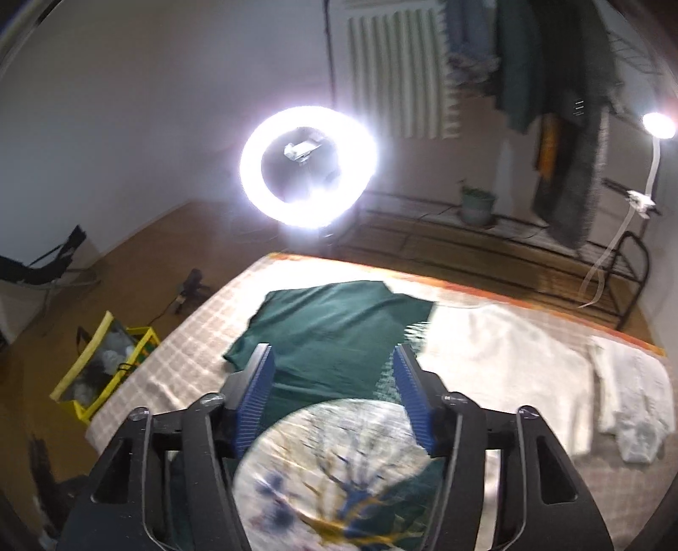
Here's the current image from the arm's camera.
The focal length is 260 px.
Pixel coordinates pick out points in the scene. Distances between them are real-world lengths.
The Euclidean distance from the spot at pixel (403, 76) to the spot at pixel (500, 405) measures 102.9cm.
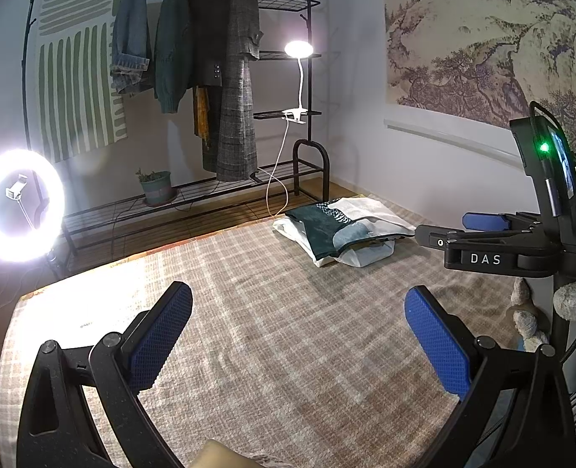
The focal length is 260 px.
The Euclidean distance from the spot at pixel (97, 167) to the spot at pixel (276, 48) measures 132.9cm.
